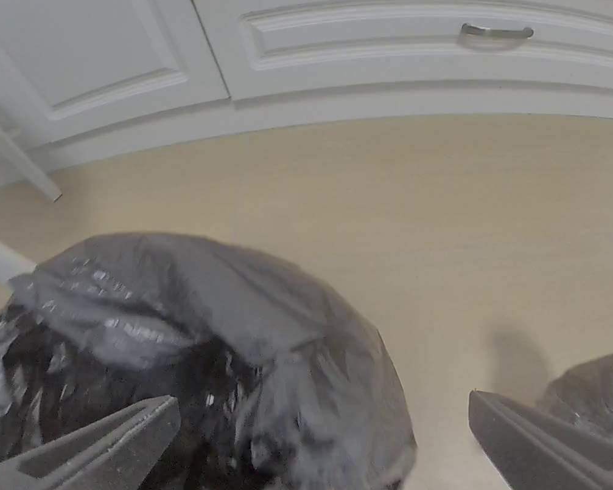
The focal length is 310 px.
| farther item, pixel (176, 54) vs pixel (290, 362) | pixel (176, 54) |
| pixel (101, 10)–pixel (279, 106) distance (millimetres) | 306 |
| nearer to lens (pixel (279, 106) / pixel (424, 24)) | pixel (424, 24) |
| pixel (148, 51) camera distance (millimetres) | 382 |
